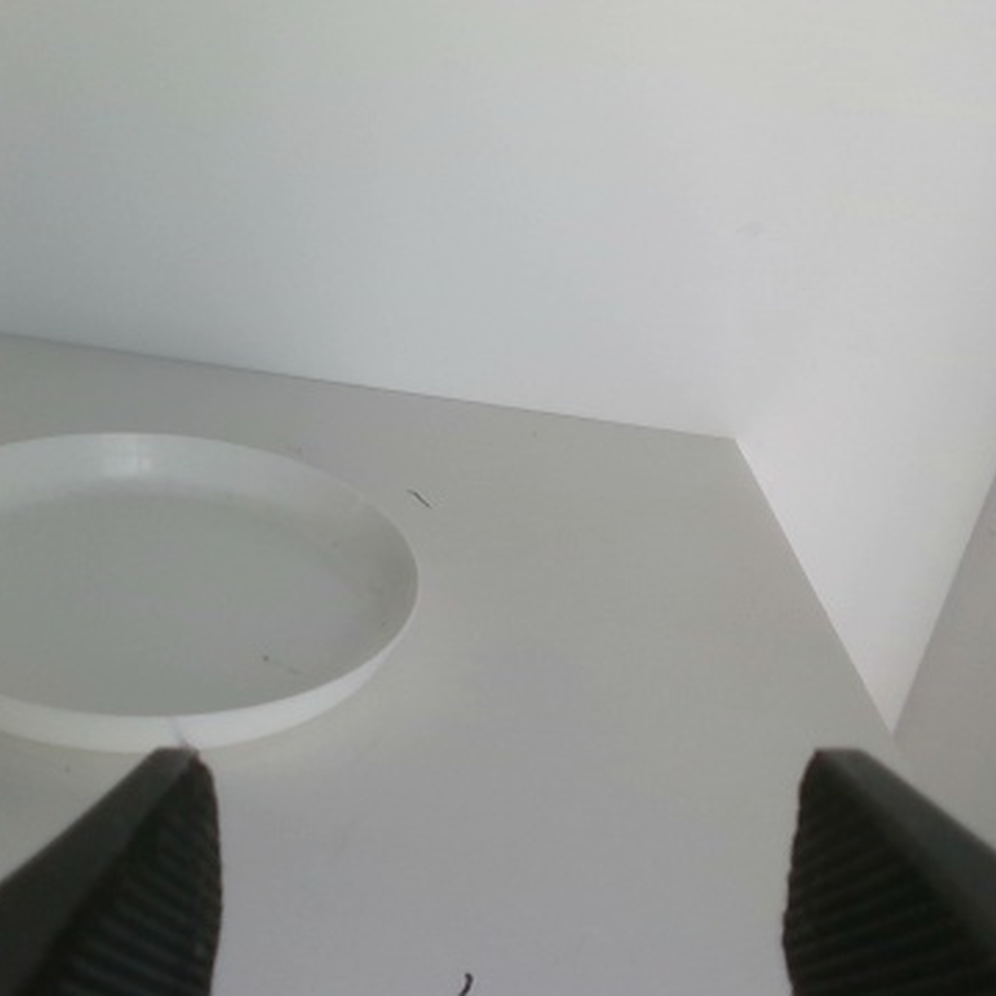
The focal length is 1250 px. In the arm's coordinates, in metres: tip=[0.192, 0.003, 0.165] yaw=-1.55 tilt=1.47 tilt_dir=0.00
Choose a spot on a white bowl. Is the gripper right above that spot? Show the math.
White bowl: at (131, 587)
Spot straight below the gripper: below the picture
Gap right in the picture ≈ -0.095 m
Gap up in the picture ≈ 0.292 m
Picture right, in the arm's axes = (cos(yaw), sin(yaw)) = (cos(-1.55), sin(-1.55)) = (0.021, -1.000)
Picture up, in the arm's axes = (-sin(yaw), cos(yaw)) = (1.000, 0.021)
Move = gap right * picture right + gap up * picture up = -0.095 * (0.021, -1.000) + 0.292 * (1.000, 0.021) = (0.290, 0.101) m
New position = tip + move = (0.192, 0.003) + (0.290, 0.101) = (0.482, 0.104) m
Length of the move = sqrt(0.290^2 + 0.101^2) = 0.307 m
Lined up (within 0.02 m)? 0.307 >= 0.02, so no
